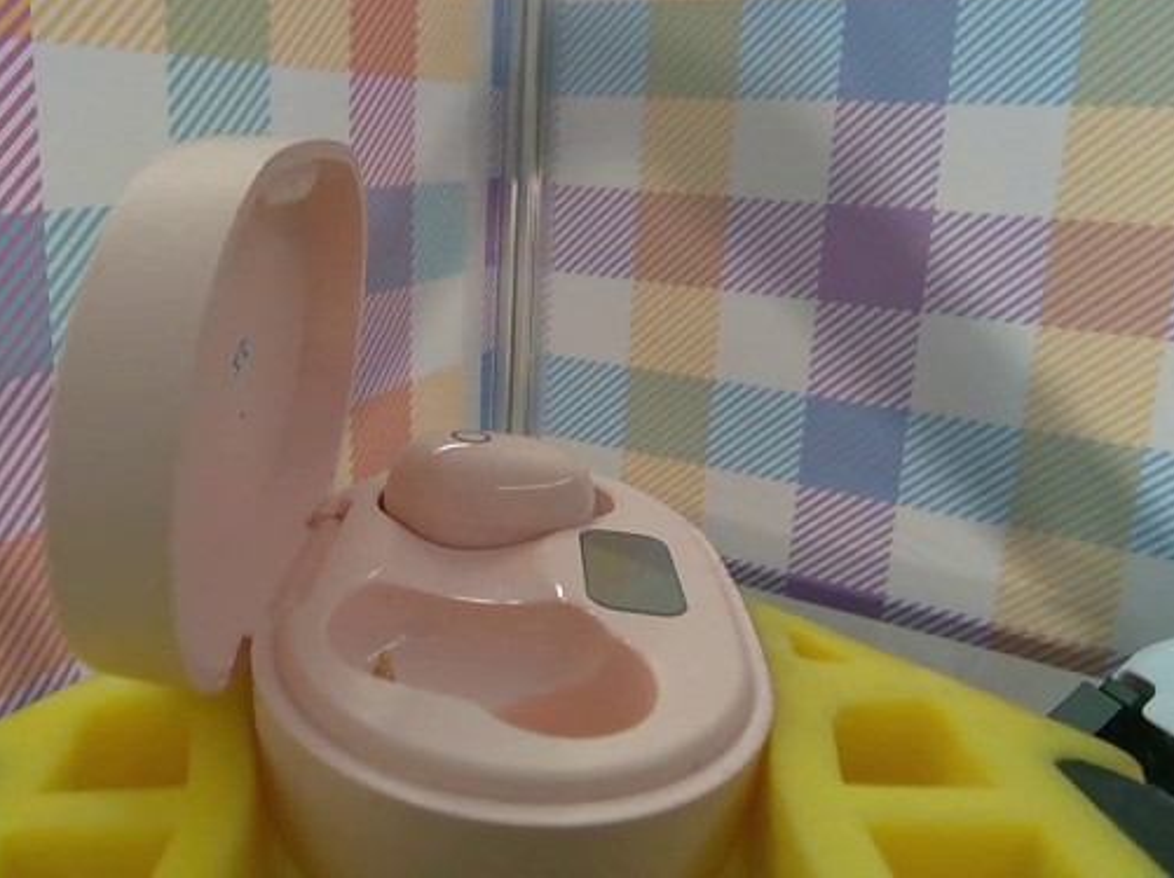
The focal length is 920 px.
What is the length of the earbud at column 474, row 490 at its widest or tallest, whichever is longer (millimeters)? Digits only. 20
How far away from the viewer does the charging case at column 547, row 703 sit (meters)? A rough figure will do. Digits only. 0.07
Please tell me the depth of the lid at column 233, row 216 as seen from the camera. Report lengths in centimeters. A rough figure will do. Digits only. 5
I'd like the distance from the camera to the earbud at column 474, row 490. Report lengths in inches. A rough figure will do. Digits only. 3
